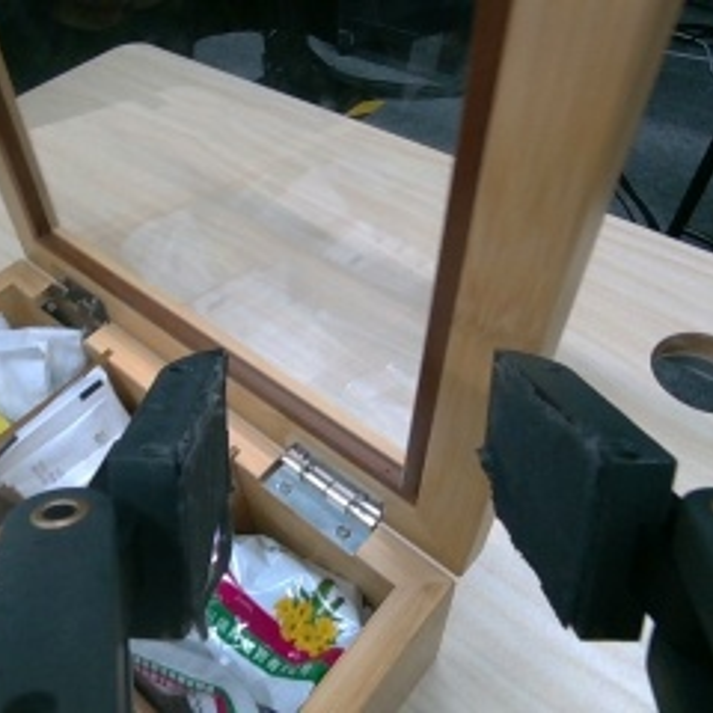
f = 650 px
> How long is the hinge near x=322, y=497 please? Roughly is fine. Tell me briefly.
around 4 centimetres
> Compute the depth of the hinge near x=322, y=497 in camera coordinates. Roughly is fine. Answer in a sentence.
It's roughly 20 centimetres from the lens.
